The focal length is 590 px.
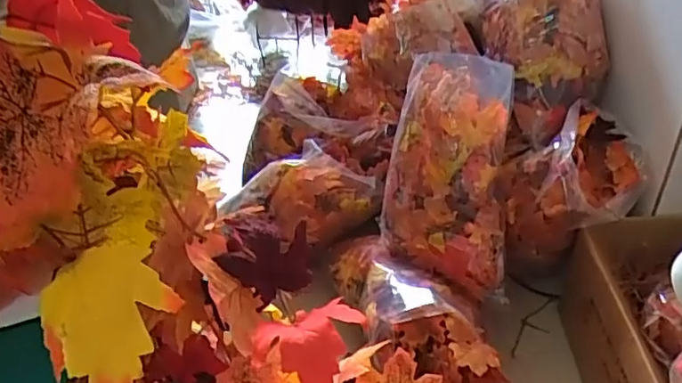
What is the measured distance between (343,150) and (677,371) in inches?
34.50

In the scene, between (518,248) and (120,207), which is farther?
(518,248)

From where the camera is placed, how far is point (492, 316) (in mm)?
1264

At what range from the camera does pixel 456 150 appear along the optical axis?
3.616 feet

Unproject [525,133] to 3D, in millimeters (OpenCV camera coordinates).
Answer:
(406, -128, 1298)

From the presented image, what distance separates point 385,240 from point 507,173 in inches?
12.38

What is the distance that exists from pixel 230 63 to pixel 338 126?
47.69 inches

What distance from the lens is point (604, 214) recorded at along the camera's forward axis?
113.9cm

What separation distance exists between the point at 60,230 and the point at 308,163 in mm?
951

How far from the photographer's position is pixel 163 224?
0.44m

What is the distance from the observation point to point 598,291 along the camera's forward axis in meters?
1.09

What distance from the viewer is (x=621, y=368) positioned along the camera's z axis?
39.36 inches

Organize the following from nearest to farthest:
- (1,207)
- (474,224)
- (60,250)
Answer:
1. (1,207)
2. (60,250)
3. (474,224)

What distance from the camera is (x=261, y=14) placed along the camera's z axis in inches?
94.63

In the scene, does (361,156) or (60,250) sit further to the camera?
(361,156)

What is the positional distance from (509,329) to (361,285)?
0.34 meters

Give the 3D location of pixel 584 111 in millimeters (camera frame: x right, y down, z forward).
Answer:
(505, -165, 1224)

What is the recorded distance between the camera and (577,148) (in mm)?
1170

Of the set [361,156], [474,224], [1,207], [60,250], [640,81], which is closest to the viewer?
[1,207]

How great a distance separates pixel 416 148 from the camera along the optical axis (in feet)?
3.82

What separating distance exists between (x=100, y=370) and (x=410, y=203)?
88.8 centimetres

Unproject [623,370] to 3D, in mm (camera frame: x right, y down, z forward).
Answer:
(475, 301, 991)
